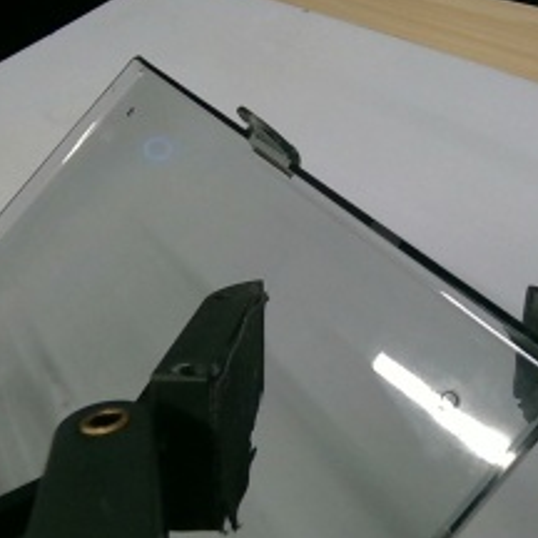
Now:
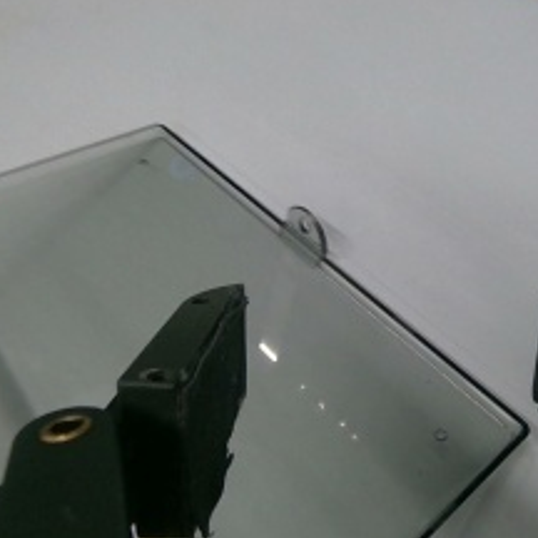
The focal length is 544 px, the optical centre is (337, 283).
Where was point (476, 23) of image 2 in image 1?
[495, 113]
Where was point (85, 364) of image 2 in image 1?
hidden
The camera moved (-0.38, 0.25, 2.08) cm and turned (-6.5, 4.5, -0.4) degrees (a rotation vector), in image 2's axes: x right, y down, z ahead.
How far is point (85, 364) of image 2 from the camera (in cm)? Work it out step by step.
In image 1: hidden, so can't triangulate
Depth ≈ 17.2 cm
